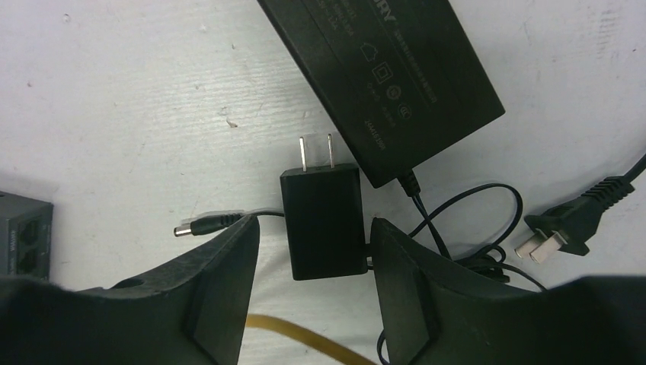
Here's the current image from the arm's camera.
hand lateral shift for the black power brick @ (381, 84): right 1.0 inches
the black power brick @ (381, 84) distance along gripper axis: 1.0 inches
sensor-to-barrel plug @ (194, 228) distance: 6.8 inches
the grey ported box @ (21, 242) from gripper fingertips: 5.8 inches
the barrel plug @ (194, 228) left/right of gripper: left
